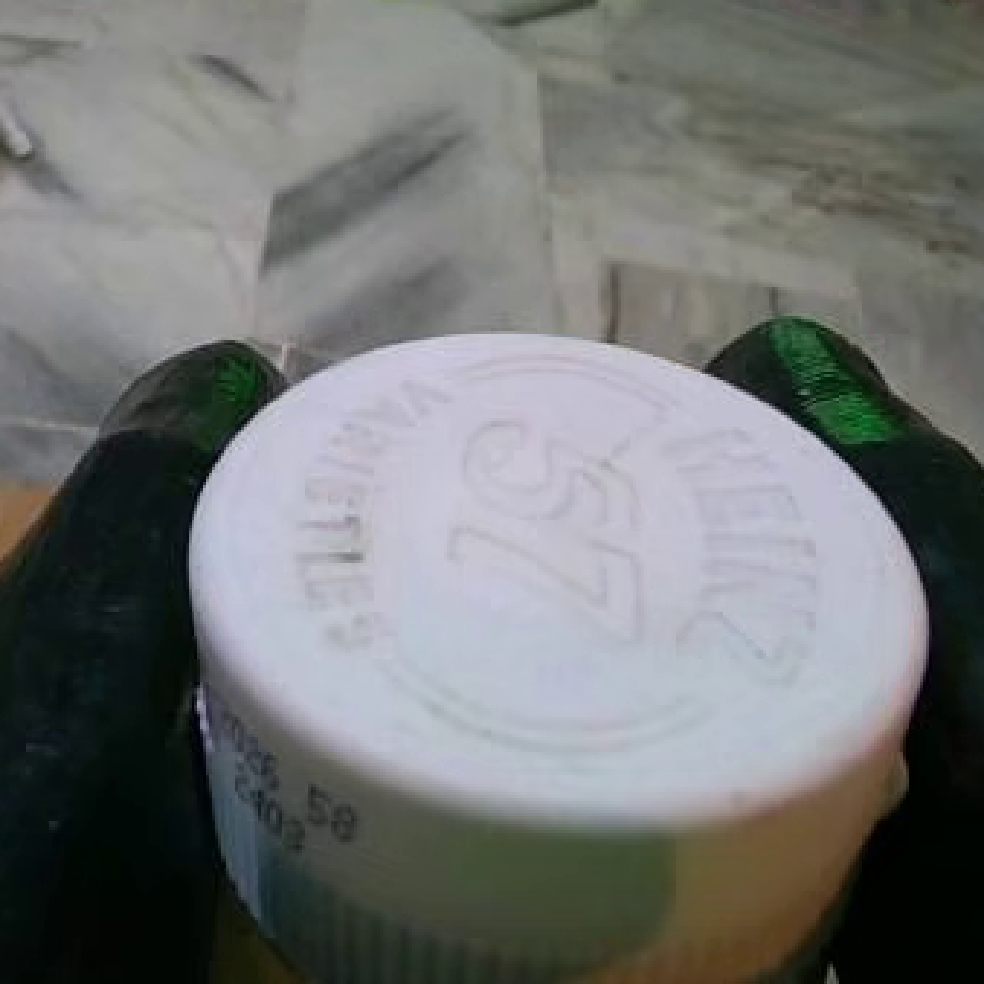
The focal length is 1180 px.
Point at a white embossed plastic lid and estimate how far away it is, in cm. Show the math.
Pixel: (535, 579)
Edge pixels: (201, 506), (922, 660)
Size in pixels = √((922 - 201)² + (660 - 506)²) = 737 px
True size ≈ 3.8 cm
Depth = focal length · true size / size in pixels = 1180 · 3.8 / 737 = 6.1 cm
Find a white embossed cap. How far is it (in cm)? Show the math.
Pixel: (561, 637)
Edge pixels: (205, 708), (923, 646)
Size in pixels = √((923 - 205)² + (708 - 646)²) = 721 px
True size ≈ 3.6 cm
Depth = focal length · true size / size in pixels = 1180 · 3.6 / 721 = 5.9 cm
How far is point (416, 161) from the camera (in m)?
1.34
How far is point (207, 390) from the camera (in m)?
0.09
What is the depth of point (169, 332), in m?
1.11
